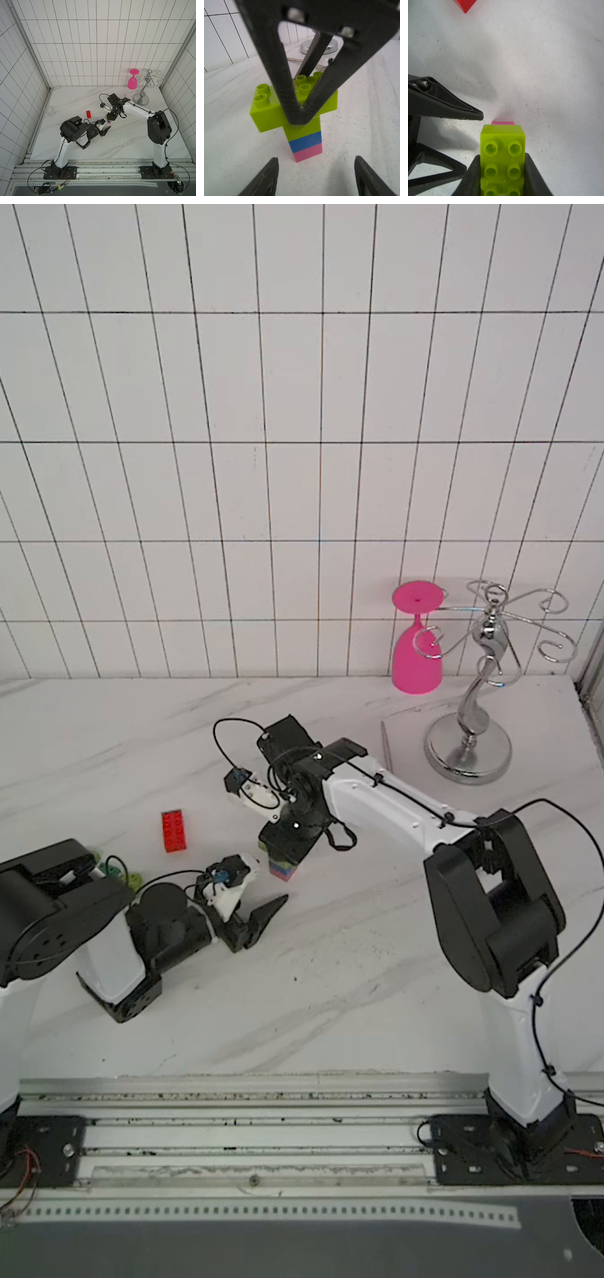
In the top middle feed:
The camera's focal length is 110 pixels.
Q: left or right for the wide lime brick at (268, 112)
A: left
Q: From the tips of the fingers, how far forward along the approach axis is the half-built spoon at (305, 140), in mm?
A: 11
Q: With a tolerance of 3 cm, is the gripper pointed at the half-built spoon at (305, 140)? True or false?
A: True.
